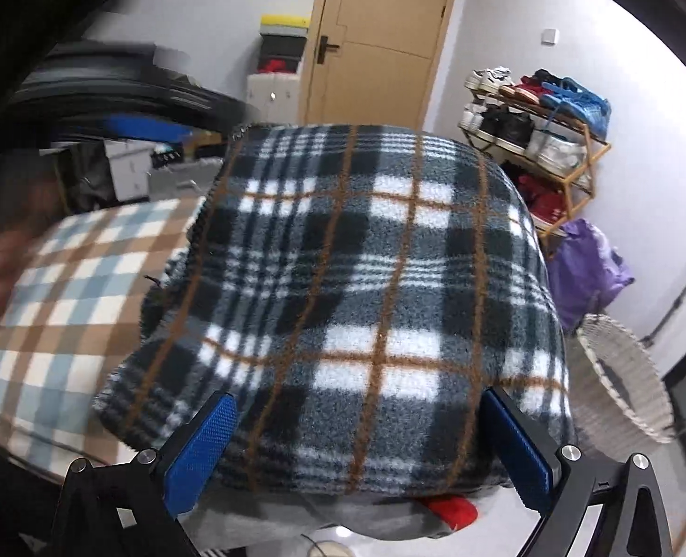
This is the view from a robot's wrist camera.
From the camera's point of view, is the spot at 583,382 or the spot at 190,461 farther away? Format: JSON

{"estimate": "spot at 583,382"}

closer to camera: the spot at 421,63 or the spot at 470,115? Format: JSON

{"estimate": "spot at 470,115"}

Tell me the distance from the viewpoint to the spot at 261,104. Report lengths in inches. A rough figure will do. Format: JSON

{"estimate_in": 45}

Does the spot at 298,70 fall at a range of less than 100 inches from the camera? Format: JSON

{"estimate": true}

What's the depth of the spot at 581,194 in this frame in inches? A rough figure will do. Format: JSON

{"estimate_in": 27}

